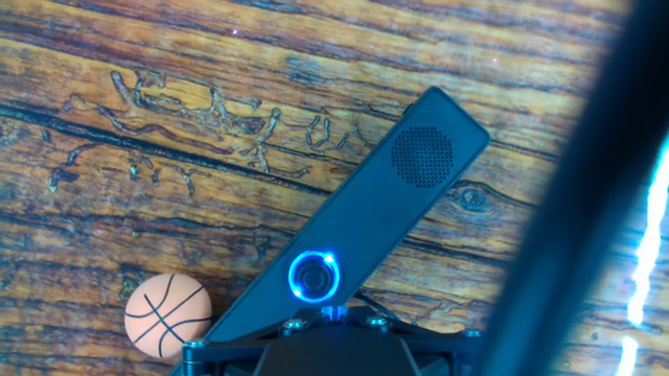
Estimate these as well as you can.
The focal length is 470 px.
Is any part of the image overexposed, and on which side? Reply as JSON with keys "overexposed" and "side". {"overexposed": true, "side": "right"}
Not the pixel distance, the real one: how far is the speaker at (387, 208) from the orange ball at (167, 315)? Just about 17.0 cm.
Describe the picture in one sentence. A small orange basketball-patterned ball and a long dark device with a round perforated grille and a glowing blue ring lie on a wood-grain surface, with dark gripper parts at the bottom edge and a blurry dark bar on the right.
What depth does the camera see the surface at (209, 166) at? Its depth is about 38.1 cm.
